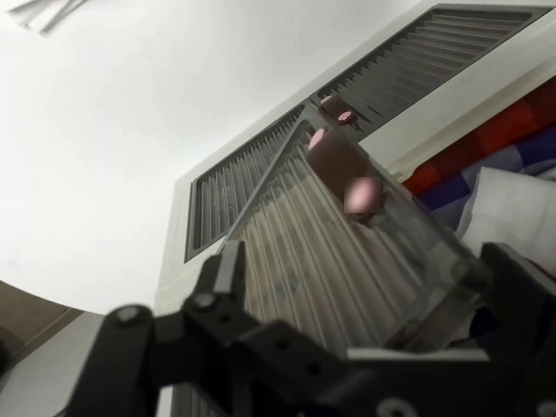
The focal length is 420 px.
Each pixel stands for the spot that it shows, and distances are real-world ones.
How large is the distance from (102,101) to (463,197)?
46.5 centimetres

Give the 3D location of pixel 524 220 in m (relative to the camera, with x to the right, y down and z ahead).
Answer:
(0.171, 0.008, 0.293)

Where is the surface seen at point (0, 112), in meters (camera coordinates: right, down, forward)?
(-0.361, -0.126, 0.559)

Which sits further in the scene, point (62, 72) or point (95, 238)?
point (95, 238)

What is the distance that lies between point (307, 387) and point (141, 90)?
0.554 meters

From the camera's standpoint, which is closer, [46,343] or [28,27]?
[28,27]

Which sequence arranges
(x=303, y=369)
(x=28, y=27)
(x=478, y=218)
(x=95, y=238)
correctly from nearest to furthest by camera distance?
(x=303, y=369), (x=478, y=218), (x=28, y=27), (x=95, y=238)

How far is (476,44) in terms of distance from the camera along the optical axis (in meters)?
0.380

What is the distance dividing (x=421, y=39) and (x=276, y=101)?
207 mm

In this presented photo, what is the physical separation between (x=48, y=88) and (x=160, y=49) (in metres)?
0.154

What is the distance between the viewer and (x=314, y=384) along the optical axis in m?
0.081

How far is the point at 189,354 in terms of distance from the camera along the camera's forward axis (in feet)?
0.373

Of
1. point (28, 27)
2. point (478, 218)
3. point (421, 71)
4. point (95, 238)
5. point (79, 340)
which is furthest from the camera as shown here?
point (79, 340)

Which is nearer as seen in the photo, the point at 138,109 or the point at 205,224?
the point at 205,224

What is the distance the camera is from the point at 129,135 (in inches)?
23.24

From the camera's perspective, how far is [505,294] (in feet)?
0.468

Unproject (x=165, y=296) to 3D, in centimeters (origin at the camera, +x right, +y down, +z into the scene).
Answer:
(-9.8, 7.7, 37.2)

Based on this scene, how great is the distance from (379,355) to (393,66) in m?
0.416

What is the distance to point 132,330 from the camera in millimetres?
102

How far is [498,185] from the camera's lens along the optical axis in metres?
0.304

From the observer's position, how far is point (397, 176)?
0.328 metres

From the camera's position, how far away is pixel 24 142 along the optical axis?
57.9cm

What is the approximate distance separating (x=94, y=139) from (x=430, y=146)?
0.455 metres
